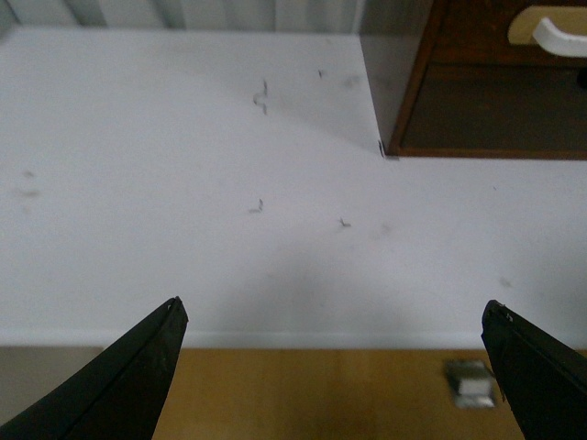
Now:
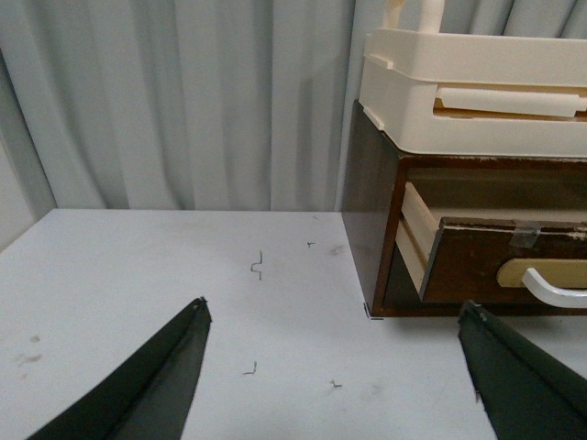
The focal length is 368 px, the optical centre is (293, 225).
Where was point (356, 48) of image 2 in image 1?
out of view
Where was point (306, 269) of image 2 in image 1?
[317, 103]
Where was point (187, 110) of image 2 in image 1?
out of view
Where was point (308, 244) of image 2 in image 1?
[319, 73]
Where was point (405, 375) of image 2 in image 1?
[417, 216]
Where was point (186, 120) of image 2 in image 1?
out of view
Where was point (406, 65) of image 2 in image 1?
out of view
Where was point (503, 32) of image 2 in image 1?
out of view
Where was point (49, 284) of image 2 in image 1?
[32, 117]
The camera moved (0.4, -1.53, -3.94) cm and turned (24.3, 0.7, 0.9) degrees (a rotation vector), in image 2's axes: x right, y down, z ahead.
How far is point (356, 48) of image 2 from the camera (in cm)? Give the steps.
In image 1: out of view, so can't triangulate
Estimated depth ≈ 53.9 cm
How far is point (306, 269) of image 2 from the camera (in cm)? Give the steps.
In image 1: (317, 103)
Lens distortion: small
Corrected for the turn = (317, 103) rotated by (-24.3, -0.7, -0.9) degrees = (311, 263)
Shift in y = 263 - 269 = -6 px, too small to triangulate
Estimated depth ≈ 54.8 cm
